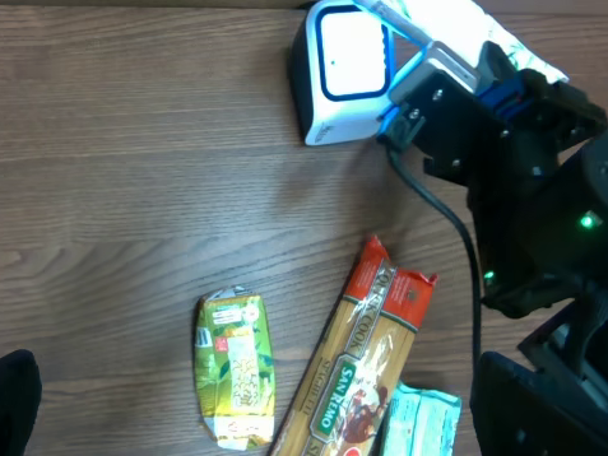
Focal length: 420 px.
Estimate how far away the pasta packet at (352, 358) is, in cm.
39.6
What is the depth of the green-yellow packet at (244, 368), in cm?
38.8
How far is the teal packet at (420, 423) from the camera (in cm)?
42.0
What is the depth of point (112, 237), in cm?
40.4
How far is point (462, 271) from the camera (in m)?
0.463
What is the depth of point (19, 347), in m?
0.376
